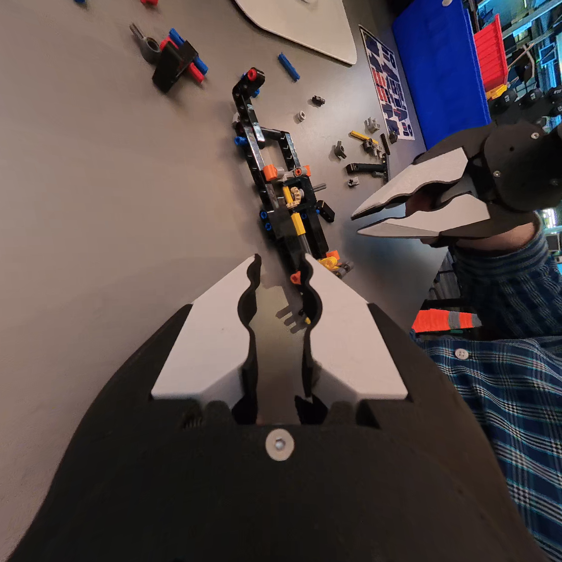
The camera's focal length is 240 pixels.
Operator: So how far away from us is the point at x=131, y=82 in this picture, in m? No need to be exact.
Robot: 0.12 m.
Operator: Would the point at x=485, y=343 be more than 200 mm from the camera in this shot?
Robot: Yep.
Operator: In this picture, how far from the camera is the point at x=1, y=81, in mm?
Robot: 88 mm.
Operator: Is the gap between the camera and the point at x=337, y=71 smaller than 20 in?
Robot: Yep.
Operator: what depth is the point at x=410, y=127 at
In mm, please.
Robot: 461 mm.
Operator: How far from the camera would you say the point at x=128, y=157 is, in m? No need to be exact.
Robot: 0.11 m.
